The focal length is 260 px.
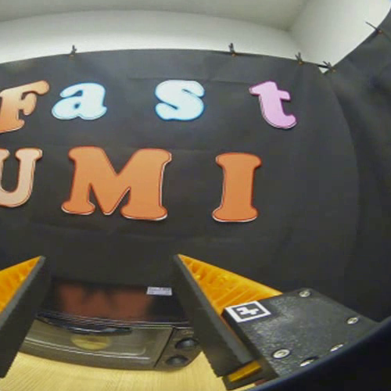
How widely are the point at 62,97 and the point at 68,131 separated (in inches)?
8.08

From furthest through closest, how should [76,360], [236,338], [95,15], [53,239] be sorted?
[95,15], [53,239], [76,360], [236,338]

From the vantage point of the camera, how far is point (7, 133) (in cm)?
90.3

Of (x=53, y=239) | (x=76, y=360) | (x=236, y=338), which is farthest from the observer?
(x=53, y=239)

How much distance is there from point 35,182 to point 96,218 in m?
0.321

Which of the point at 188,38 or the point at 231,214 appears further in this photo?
the point at 188,38

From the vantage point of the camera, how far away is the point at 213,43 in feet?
5.846

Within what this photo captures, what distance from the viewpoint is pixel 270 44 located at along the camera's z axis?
191.2cm

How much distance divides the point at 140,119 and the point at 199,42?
1.374 meters

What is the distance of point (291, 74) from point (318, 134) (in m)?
0.358

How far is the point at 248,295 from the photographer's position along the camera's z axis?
110 mm

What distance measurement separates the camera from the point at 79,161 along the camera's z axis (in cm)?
90.4

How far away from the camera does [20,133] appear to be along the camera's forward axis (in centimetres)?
90.9

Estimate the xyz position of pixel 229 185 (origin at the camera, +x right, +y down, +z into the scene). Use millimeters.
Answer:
(128, -39, 946)

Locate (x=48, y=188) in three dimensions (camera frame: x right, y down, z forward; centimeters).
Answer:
(-57.9, -2.2, 89.4)

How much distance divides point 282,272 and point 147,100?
957 millimetres

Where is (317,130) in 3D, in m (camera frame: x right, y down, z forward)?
(0.569, -0.302, 1.029)

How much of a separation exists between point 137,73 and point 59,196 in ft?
2.282

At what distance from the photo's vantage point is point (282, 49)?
76.16 inches

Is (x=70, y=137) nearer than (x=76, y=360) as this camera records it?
No

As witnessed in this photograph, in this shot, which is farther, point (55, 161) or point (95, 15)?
point (95, 15)

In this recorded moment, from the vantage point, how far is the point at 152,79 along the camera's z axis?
0.984m

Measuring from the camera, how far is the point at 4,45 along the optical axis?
1381 millimetres
